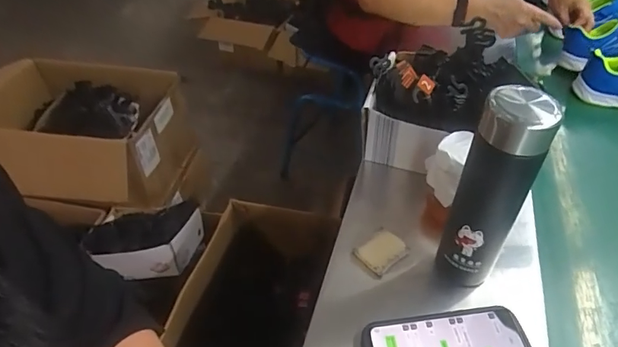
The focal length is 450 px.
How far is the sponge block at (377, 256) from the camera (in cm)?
52.5
